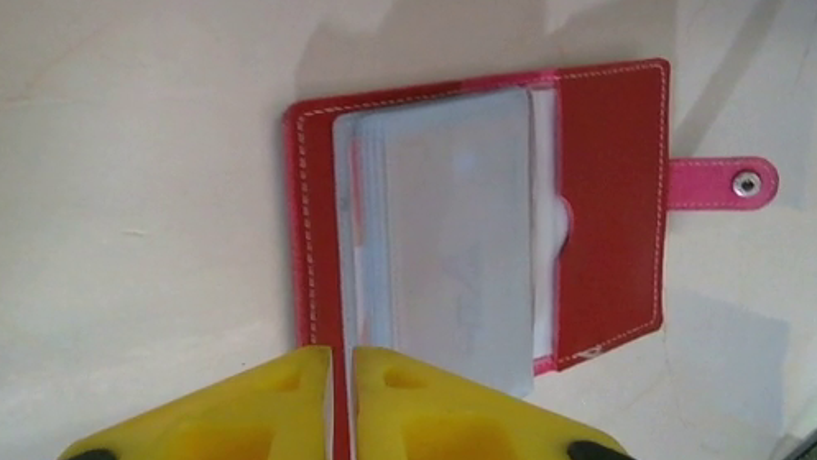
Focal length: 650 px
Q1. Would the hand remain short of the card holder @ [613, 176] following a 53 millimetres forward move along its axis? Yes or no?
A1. yes

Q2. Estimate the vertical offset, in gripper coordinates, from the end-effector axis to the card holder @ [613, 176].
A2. 36 millimetres down

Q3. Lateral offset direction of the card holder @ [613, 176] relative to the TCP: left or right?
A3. right

